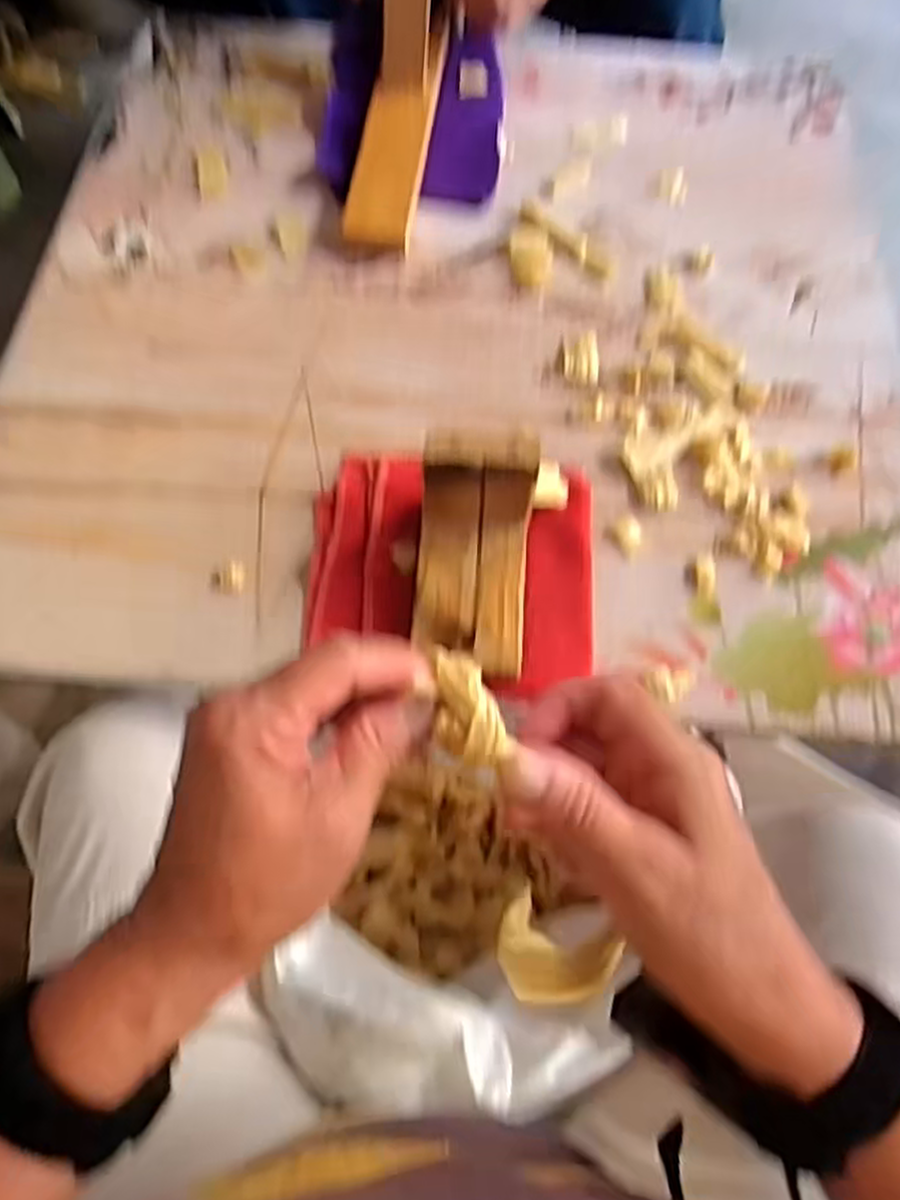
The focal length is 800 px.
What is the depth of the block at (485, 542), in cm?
42.3
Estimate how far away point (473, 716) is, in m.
0.27
